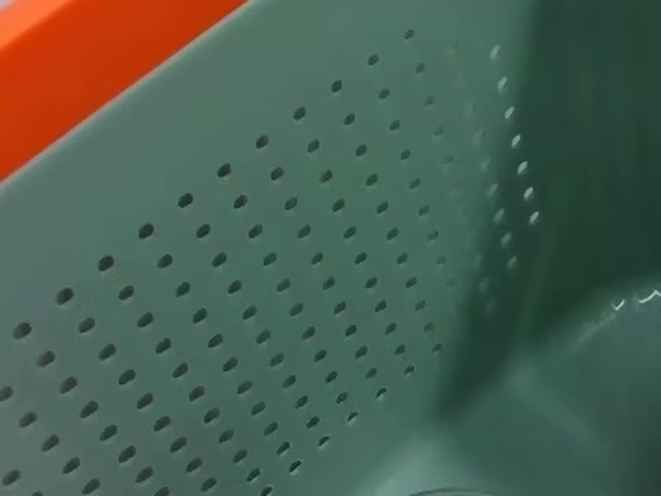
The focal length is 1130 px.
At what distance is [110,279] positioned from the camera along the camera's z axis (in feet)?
0.752

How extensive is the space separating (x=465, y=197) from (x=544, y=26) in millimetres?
48

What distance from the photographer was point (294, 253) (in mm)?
259

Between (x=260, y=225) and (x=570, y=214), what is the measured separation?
10.8 cm

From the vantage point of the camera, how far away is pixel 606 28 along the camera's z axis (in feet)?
0.882

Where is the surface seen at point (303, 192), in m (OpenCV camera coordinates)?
(-0.006, -0.012, 0.250)

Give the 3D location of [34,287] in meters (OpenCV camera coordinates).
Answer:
(-0.056, 0.007, 0.218)

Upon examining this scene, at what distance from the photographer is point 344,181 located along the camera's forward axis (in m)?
0.256

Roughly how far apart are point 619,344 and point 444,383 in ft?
0.189

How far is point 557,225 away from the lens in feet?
1.041

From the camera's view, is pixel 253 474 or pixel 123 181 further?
pixel 253 474

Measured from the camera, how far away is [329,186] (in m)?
0.255

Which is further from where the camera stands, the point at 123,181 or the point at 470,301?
the point at 470,301

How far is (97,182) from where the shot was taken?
21.4 cm

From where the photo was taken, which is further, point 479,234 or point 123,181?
point 479,234

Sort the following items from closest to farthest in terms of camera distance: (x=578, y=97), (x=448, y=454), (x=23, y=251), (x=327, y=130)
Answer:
(x=23, y=251) → (x=327, y=130) → (x=578, y=97) → (x=448, y=454)

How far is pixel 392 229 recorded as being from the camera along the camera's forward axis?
27.6 centimetres

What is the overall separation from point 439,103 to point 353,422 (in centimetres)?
9.7

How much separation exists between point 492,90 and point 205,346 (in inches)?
3.58

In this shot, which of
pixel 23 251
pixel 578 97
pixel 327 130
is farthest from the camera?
pixel 578 97

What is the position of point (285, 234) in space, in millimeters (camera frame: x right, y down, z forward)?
(-10, -3, 254)

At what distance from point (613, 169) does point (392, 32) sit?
0.096 m

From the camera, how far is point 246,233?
24.6 centimetres
